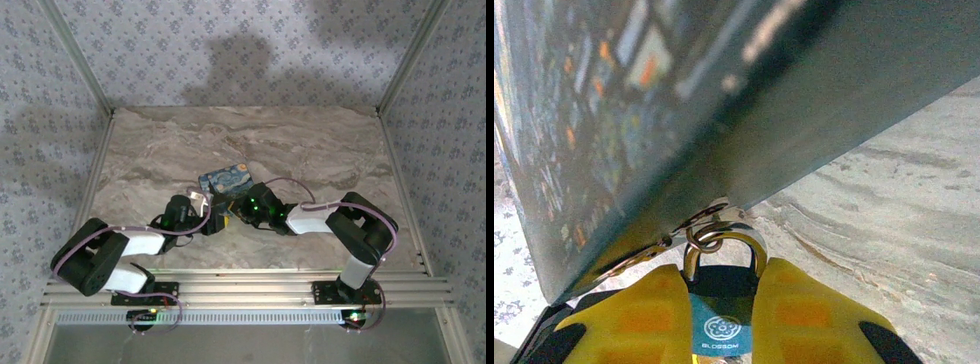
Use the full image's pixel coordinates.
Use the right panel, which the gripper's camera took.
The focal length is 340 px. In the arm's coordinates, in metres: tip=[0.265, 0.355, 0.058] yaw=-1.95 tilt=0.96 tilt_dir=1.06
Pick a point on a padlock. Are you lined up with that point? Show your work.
Padlock: pixel (724, 323)
Spot straight below the gripper: (721, 283)
Offset right in the picture ≈ 0.004 m
Offset up in the picture ≈ -0.009 m
Picture right, in the arm's axes = (cos(yaw), sin(yaw)) = (cos(-1.95), sin(-1.95)) = (-0.370, -0.929)
Picture up, in the arm's axes = (-sin(yaw), cos(yaw)) = (0.929, -0.370)
Move = offset right · picture right + offset up · picture up = 0.004 · (-0.370, -0.929) + (-0.009) · (0.929, -0.370) = (-0.010, 0.000) m
Target = tip + move = (0.265, 0.355) + (-0.010, 0.000) = (0.255, 0.355) m
Distance to move = √((-0.010)² + 0.000²) = 0.010 m
Lined up (within 0.02 m)? 0.010 < 0.02, so yes
